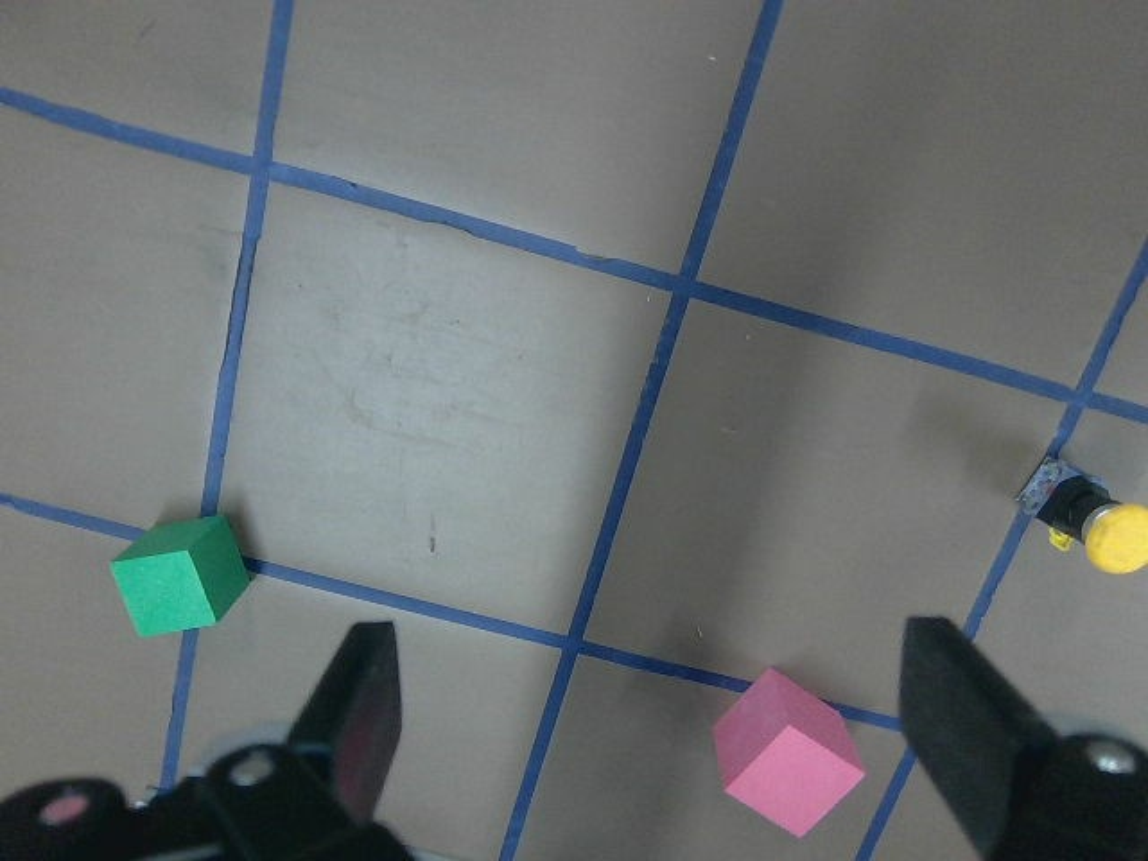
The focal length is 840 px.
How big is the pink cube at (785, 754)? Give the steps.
True span ≈ 8.4 cm
Endpoints: (742, 801), (830, 706)
Span in pixels = √((830 - 742)² + (801 - 706)²) = 129 px
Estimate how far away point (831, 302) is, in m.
0.47
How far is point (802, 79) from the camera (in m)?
0.43
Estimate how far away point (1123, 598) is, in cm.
52.2
